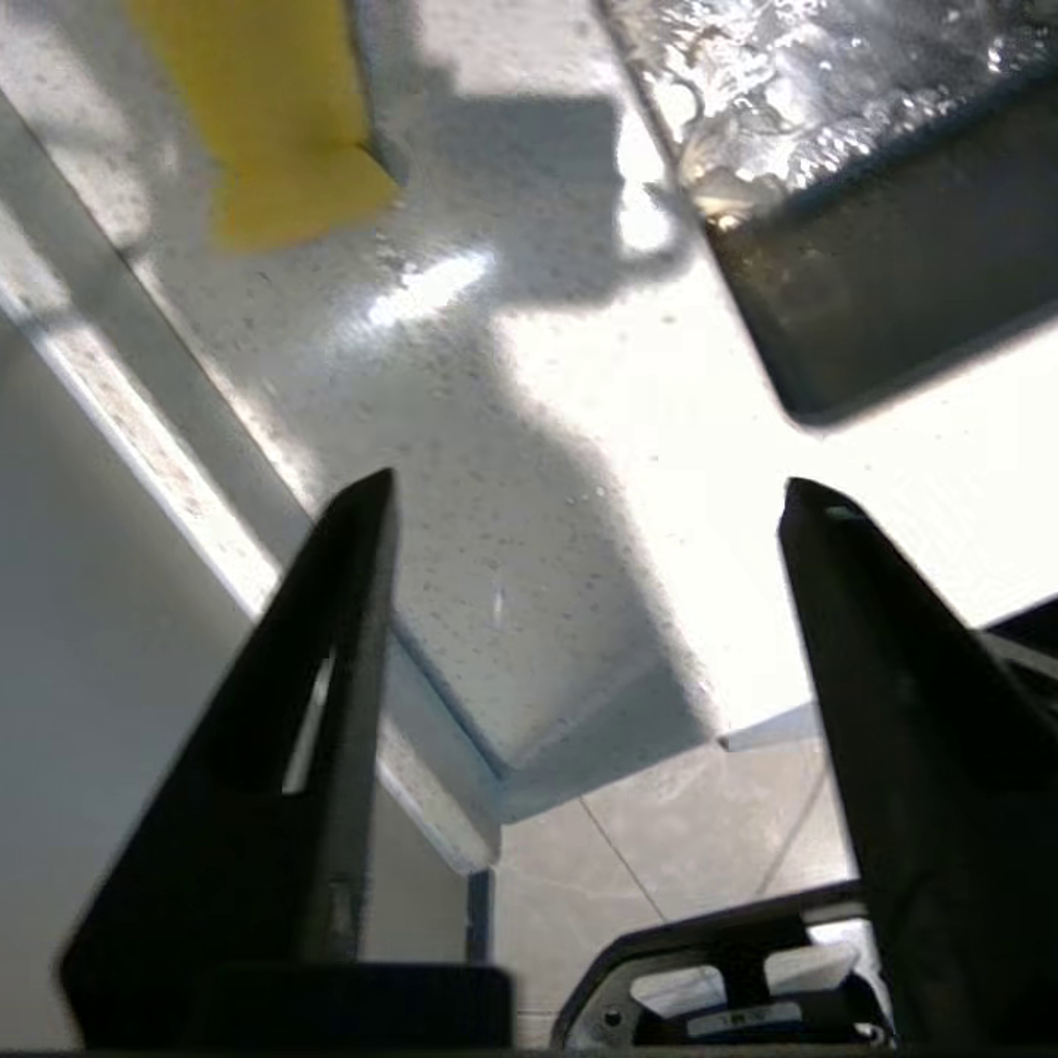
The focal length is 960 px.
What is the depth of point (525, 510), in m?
0.324
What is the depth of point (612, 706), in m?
0.361
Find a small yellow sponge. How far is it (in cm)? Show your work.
Position in the image: (253, 53)
Endpoints: (196, 126), (360, 82)
Size in pixels = sqrt((360 - 196)^2 + (126 - 82)^2) = 170 px
Physical size: about 4.5 cm
Depth = focal length * physical size / size in pixels = 960 * 4.5 / 170 = 25.4 cm
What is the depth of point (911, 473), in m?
0.318
